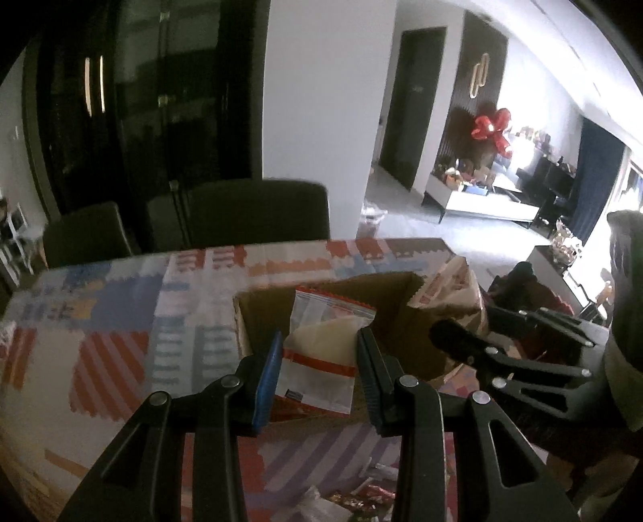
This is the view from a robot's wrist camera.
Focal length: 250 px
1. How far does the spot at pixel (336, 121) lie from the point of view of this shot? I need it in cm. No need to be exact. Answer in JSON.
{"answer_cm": 107}
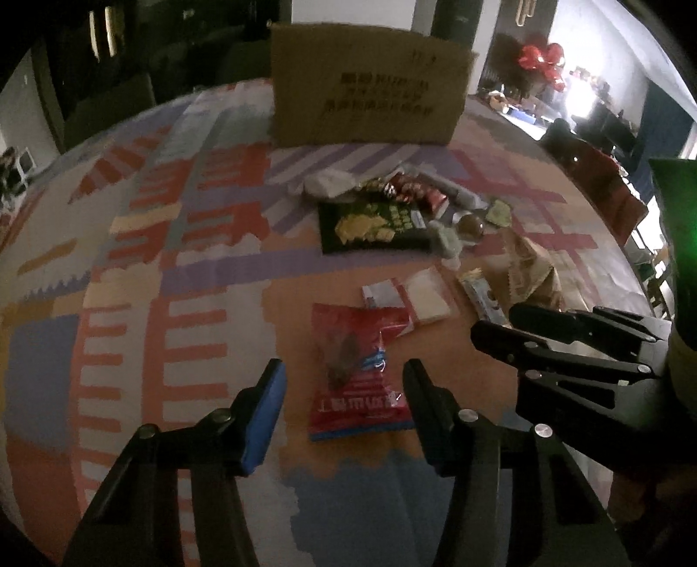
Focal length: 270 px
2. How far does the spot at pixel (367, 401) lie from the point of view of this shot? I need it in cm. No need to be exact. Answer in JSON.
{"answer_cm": 13}
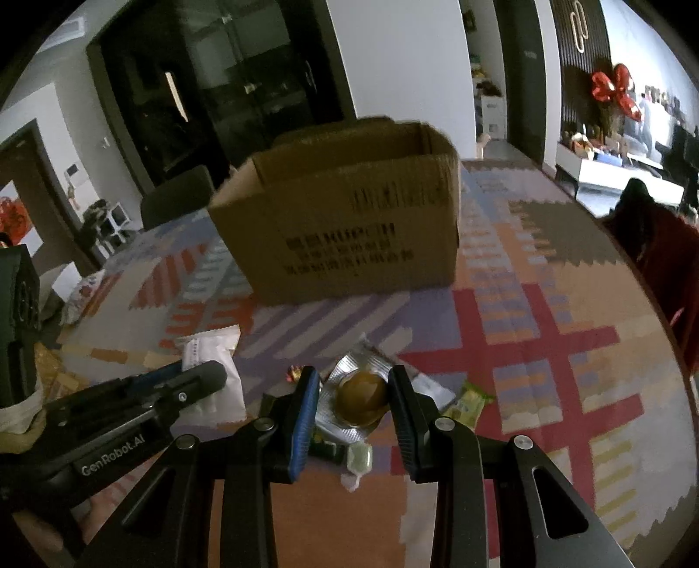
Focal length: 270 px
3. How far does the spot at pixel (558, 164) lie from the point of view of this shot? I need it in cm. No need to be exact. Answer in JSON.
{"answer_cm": 163}
